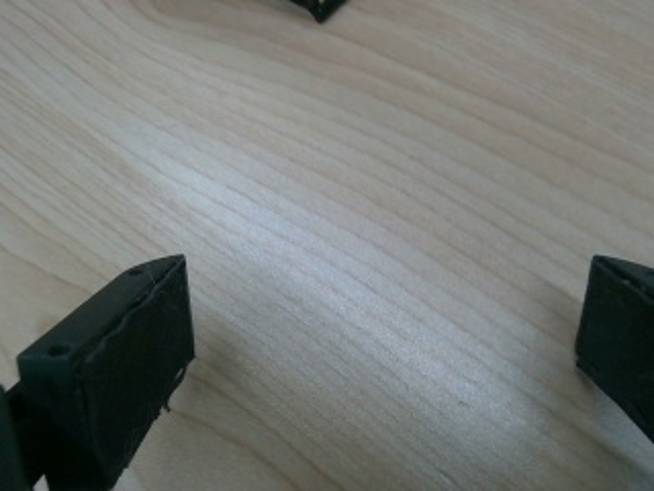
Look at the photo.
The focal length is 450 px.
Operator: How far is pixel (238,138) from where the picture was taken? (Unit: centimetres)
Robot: Maybe 12.6 cm.
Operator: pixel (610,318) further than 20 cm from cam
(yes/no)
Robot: No.
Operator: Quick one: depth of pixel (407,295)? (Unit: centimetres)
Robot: The camera is 10.3 cm from pixel (407,295).
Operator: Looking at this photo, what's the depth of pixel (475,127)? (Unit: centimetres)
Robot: Roughly 11.9 cm.
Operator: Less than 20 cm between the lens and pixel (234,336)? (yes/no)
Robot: Yes.
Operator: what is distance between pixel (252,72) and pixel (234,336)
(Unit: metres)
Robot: Just about 0.081 m.
